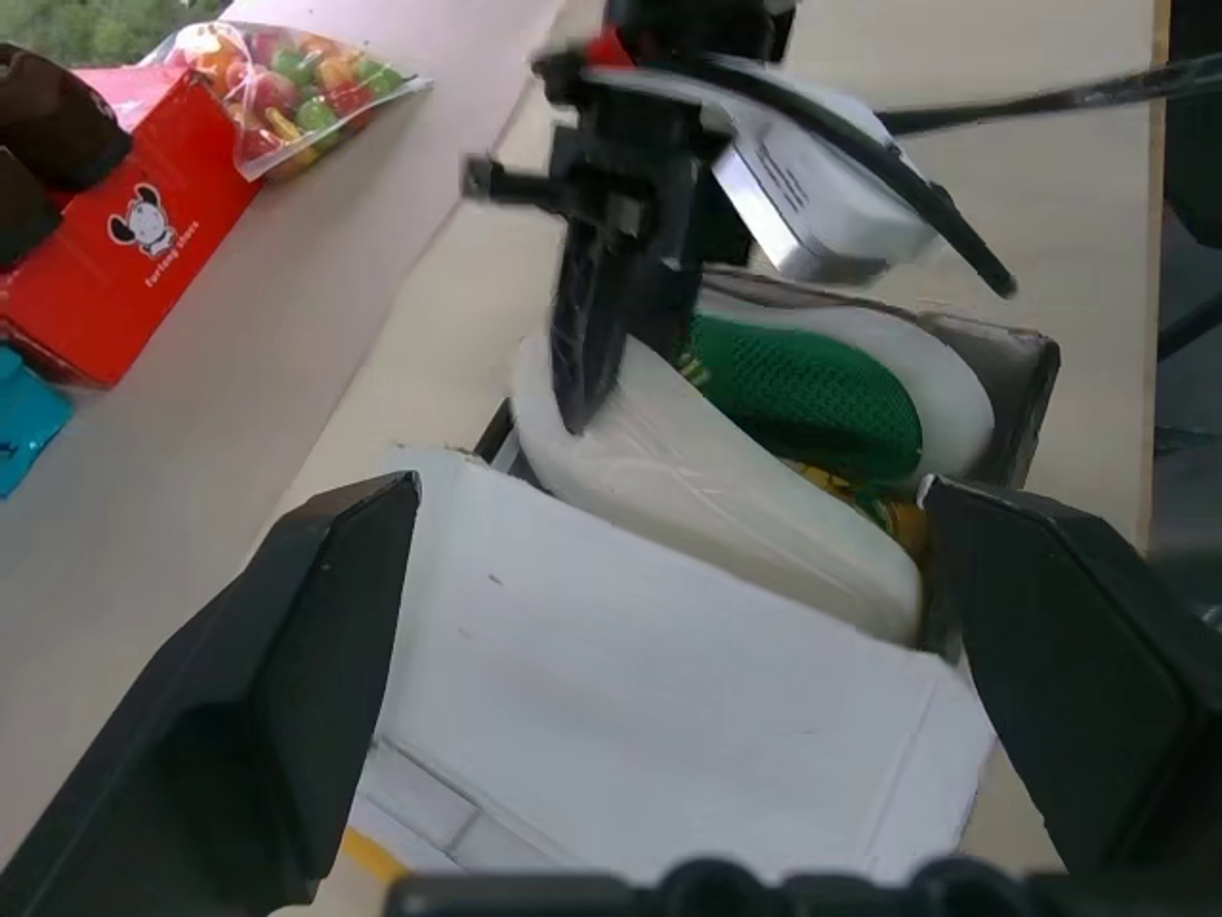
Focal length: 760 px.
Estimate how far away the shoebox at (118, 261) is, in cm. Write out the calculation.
Physical size ≈ 19.9 cm
Edge pixels: (72, 383), (190, 72)
Size in pixels = √((190 − 72)² + (383 − 72)²) = 333 px
Distance = focal length × physical size / size in pixels = 760 × 19.9 / 333 = 45.4 cm
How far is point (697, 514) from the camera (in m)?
0.255
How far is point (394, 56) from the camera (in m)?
0.548
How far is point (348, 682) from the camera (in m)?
0.076
